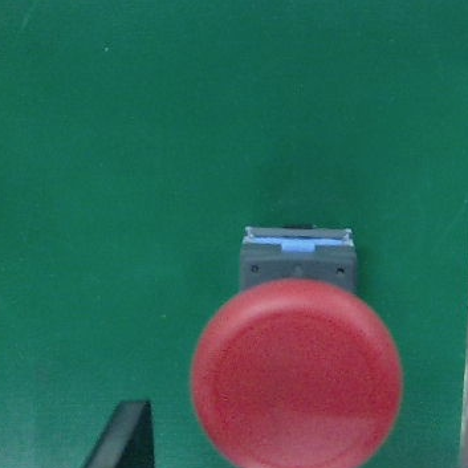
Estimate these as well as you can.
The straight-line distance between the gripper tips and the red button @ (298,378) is 29 millimeters.
